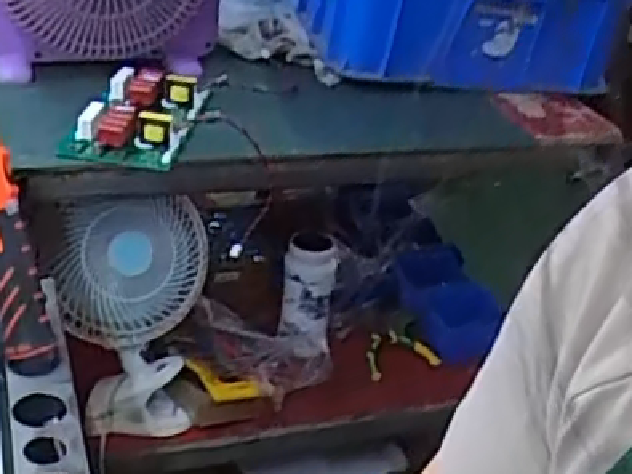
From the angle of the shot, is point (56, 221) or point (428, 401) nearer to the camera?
point (56, 221)

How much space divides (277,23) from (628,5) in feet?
1.53

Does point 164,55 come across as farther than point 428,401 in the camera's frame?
No

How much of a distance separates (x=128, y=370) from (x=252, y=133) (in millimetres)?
389

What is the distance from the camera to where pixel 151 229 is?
3.438 ft

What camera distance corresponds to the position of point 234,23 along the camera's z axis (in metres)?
1.22

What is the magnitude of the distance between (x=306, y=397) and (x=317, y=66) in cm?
43.4

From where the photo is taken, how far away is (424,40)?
1143 mm

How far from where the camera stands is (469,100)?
116.9cm

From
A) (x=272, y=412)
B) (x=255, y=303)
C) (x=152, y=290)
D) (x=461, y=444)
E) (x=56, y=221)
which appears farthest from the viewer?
(x=255, y=303)

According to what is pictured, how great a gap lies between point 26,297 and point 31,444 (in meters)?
0.12

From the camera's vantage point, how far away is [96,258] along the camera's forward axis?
3.353ft

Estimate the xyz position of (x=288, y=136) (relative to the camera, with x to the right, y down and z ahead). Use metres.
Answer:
(-0.029, -0.108, 0.982)

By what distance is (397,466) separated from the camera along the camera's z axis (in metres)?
1.39

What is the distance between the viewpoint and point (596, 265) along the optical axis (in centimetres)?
27.9

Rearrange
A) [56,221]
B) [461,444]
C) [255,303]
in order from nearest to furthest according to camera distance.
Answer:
[461,444] < [56,221] < [255,303]

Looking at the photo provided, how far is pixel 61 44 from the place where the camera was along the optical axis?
103.9cm

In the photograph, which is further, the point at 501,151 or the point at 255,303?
the point at 255,303

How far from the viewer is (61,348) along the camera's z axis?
72.8 centimetres

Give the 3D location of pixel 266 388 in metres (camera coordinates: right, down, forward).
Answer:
(-0.063, 0.193, 1.161)

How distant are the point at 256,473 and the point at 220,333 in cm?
24.3

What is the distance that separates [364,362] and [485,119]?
0.39m

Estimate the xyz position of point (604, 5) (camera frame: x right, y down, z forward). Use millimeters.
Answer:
(378, -304, 1199)
